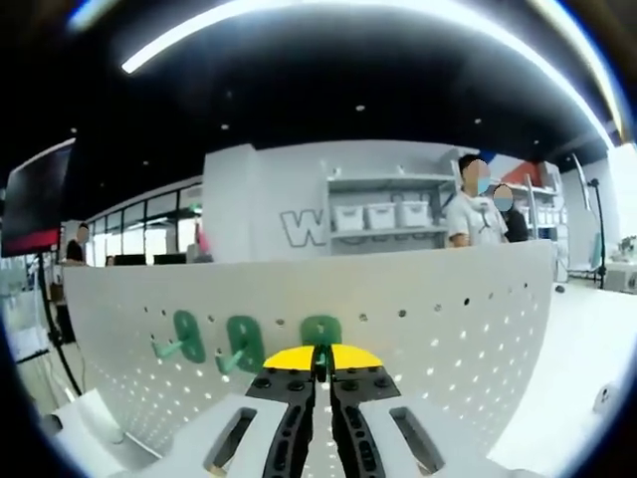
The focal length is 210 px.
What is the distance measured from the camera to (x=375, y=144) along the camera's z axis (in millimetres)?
2591

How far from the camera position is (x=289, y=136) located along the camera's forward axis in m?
2.581

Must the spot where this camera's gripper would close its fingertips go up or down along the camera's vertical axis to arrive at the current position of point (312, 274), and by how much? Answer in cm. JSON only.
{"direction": "up", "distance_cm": 3.9}

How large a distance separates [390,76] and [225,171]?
2350 millimetres

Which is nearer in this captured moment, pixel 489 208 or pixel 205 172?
pixel 489 208

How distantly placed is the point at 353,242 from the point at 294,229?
75.7cm

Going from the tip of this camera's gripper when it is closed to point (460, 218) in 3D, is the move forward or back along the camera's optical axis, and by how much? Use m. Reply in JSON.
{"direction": "forward", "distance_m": 0.980}

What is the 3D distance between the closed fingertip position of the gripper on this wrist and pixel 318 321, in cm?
1.7

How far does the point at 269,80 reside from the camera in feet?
5.149

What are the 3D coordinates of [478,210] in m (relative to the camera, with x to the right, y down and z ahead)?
(1.006, -0.231, 1.077)

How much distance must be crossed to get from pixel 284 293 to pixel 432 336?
0.105 m

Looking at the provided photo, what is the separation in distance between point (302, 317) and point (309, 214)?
253.9 centimetres

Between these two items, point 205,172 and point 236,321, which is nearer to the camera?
point 236,321

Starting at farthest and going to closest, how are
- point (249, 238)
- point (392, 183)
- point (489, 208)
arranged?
point (249, 238)
point (392, 183)
point (489, 208)

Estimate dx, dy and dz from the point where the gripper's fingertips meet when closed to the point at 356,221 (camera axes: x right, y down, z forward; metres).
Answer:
(0.320, -0.293, 1.870)

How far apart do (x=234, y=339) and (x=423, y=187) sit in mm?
2710

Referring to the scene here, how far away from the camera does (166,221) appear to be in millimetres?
3208

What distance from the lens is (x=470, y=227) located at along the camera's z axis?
3.531 ft

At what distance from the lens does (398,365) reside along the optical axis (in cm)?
12.3

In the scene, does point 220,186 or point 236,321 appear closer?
point 236,321

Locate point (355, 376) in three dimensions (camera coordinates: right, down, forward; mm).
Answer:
(14, 53, 74)

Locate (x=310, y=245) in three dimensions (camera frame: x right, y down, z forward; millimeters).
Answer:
(-150, -10, 2613)

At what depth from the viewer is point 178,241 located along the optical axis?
3157 millimetres

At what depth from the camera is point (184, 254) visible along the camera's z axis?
263.8 cm

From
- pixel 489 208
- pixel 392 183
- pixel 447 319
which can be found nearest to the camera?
pixel 447 319

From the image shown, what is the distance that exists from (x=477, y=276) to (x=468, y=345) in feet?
0.179

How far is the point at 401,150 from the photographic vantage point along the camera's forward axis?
8.442 ft
